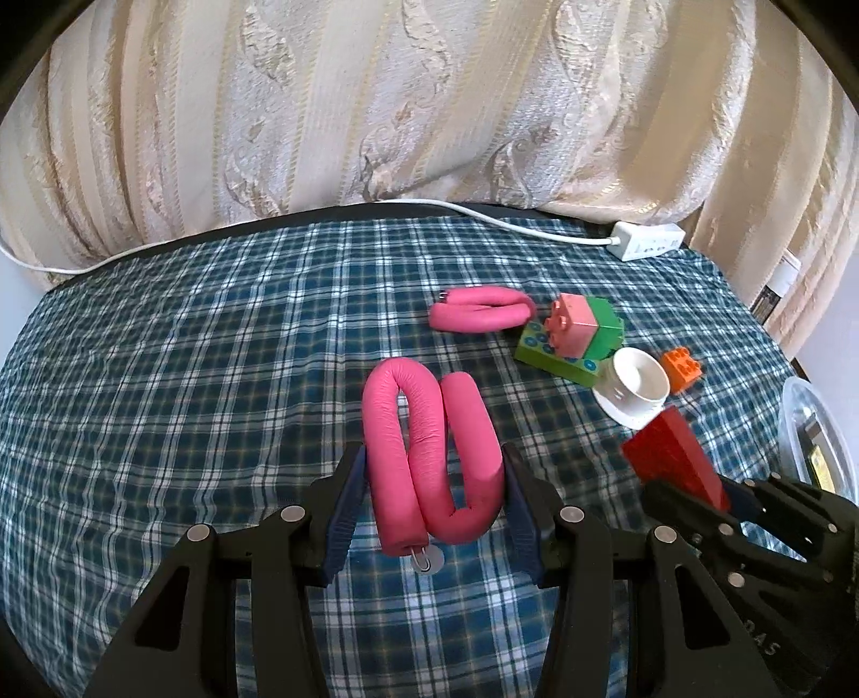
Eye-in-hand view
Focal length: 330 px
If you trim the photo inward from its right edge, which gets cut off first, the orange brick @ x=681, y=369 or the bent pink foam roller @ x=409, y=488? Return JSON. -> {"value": "the orange brick"}
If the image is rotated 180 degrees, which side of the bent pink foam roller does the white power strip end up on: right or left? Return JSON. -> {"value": "left"}
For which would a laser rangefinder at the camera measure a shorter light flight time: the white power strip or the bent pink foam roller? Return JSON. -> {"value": "the bent pink foam roller"}
